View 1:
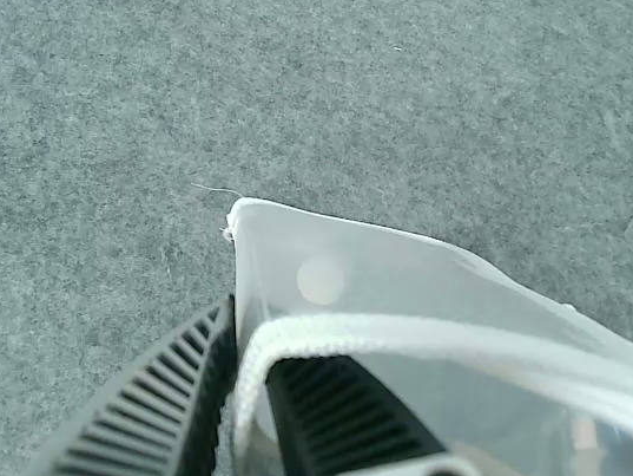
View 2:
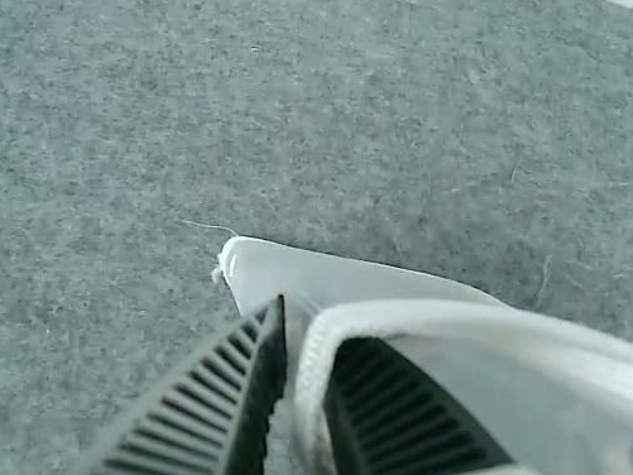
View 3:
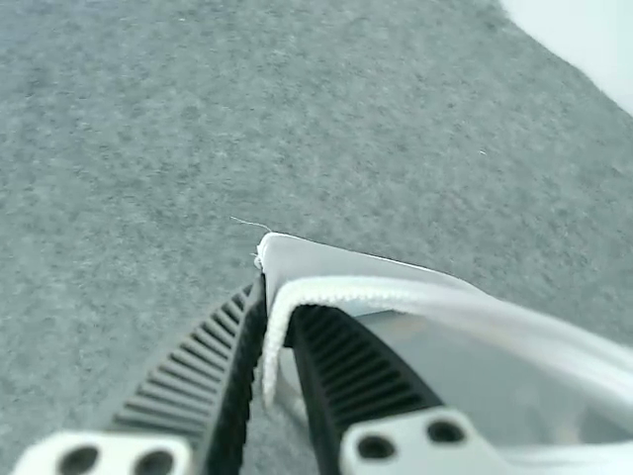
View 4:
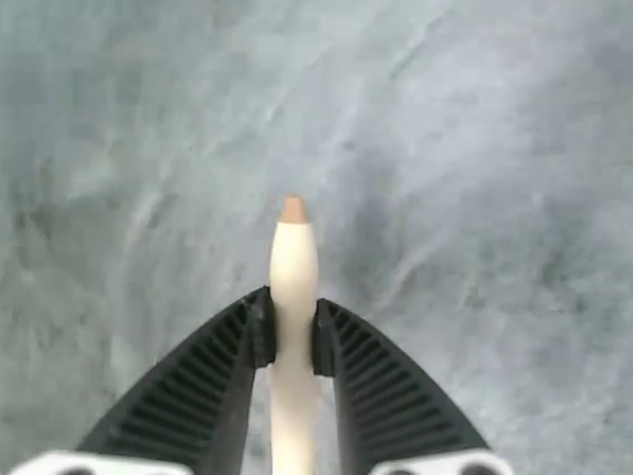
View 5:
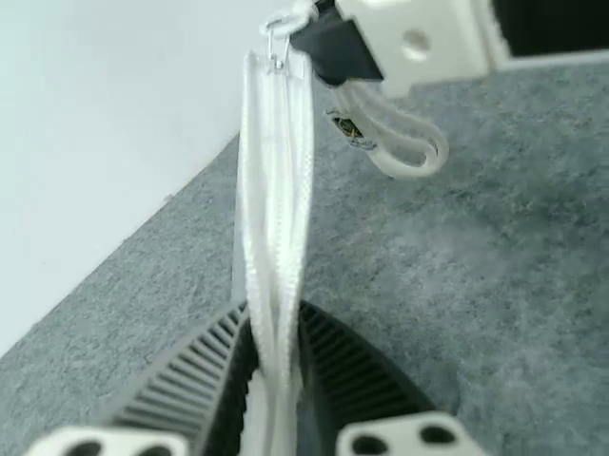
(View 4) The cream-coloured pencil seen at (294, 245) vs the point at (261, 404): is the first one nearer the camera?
yes
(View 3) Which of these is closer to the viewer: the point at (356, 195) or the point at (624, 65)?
The point at (356, 195).
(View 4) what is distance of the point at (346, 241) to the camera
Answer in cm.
Estimated at 14.7 centimetres.
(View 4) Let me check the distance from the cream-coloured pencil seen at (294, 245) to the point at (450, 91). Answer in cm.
6.3 centimetres or so.
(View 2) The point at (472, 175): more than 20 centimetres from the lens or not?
yes
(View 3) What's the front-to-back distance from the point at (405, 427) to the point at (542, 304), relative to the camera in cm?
Looks like 23.5 centimetres.
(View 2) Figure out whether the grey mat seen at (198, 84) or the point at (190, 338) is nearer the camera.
The point at (190, 338) is closer.
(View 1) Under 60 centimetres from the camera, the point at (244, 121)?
yes
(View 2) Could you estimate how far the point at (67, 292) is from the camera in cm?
Close to 29.0 centimetres.
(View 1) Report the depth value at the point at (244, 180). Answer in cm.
Somewhere near 29.8 centimetres.
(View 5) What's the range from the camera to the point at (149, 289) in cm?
It's 37.6 centimetres away.
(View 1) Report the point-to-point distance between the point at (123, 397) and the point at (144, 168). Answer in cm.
21.5 centimetres or so.
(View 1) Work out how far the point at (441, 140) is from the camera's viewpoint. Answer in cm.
I'd say 32.4 centimetres.
